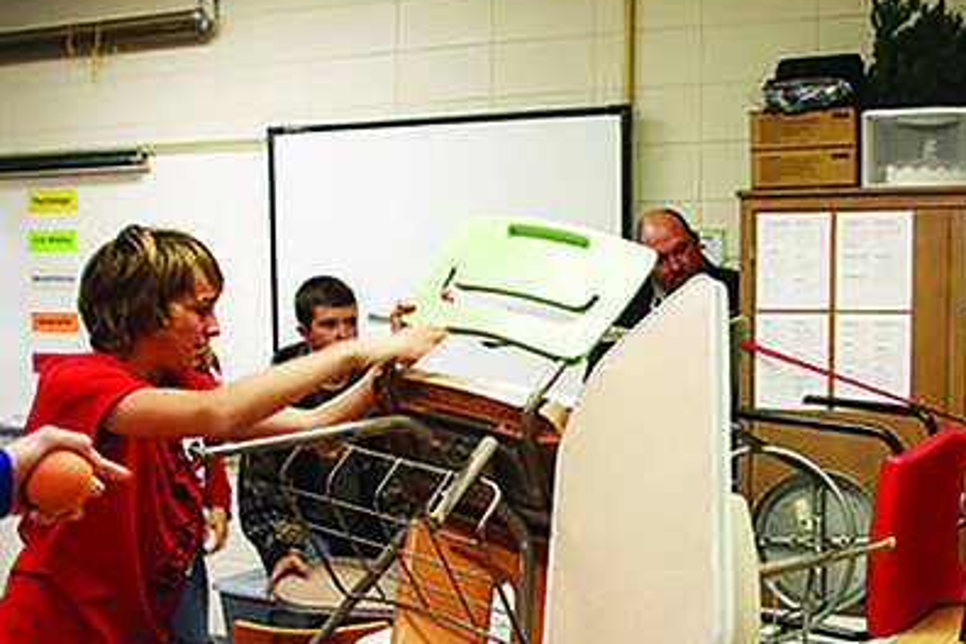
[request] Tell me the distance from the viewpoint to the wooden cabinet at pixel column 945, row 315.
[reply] 3.51 metres
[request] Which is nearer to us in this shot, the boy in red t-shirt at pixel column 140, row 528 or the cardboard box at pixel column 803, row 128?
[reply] the boy in red t-shirt
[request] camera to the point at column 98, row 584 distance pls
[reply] 2.17 metres
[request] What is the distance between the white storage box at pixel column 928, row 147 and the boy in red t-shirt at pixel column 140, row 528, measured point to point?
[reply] 2.16 metres
